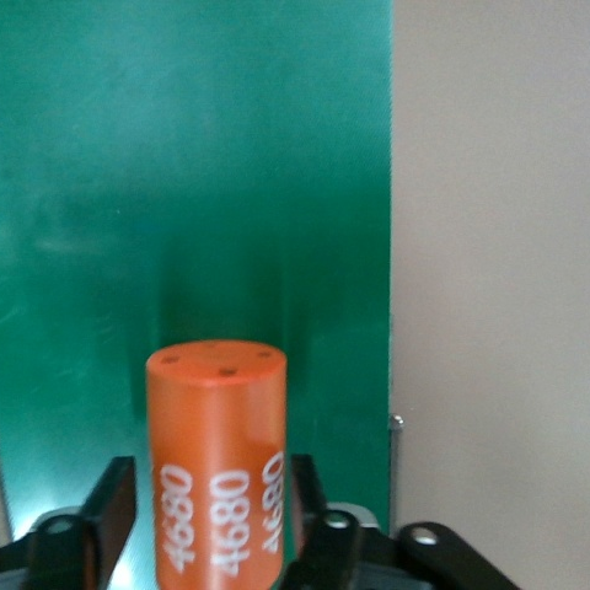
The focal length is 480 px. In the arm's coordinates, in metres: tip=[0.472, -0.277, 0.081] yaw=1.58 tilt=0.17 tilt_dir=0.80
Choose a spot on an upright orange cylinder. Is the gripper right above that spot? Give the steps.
Upright orange cylinder: at (216, 455)
Spot straight below the gripper: (213, 480)
Error right in the image ~ 0.000 m
Error up in the image ~ 0.025 m
Image right, in the arm's axes = (cos(yaw), sin(yaw)) = (cos(1.58), sin(1.58)) = (-0.009, 1.000)
Image up, in the arm's axes = (-sin(yaw), cos(yaw)) = (-1.000, -0.009)
Move = error right * image right + error up * image up = 0.000 * (-0.009, 1.000) + 0.025 * (-1.000, -0.009) = (-0.025, 0.000) m
Goal = tip + move = (0.472, -0.277) + (-0.025, 0.000) = (0.447, -0.277) m
Length of the move = sqrt((-0.025)**2 + 0.000**2) = 0.025 m
Lined up (within 0.02 m)? 0.025 >= 0.02, so no
